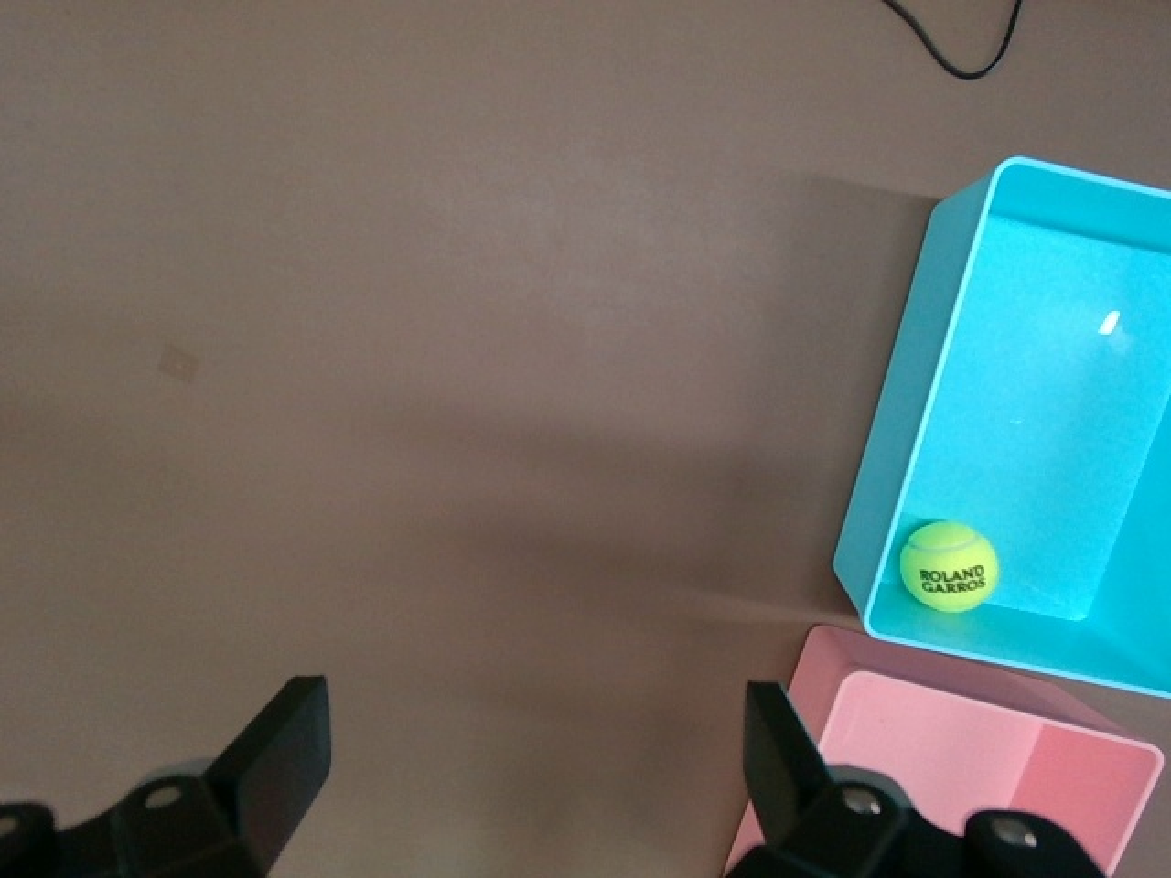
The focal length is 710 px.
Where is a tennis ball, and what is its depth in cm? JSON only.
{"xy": [948, 566], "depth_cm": 52.1}
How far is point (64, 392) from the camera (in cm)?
56.4
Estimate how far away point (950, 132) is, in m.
0.521
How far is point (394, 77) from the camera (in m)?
0.519
